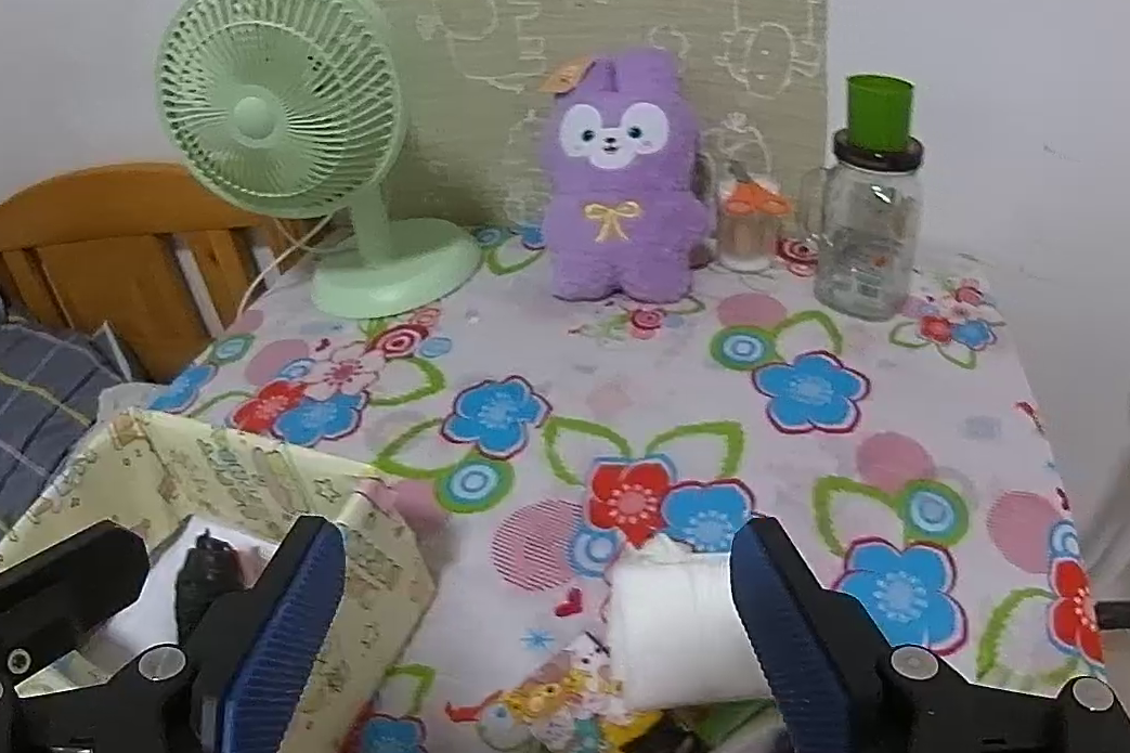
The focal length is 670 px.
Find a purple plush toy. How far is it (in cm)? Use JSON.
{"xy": [625, 178], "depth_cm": 51.8}
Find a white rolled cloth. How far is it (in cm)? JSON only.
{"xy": [675, 626], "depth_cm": 25.8}
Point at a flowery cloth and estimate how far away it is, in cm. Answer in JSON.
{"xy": [813, 394], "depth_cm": 43.2}
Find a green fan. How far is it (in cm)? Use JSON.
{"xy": [290, 121], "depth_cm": 44.4}
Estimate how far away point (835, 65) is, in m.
0.510
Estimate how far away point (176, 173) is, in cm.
75.9
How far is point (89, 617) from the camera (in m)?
0.099
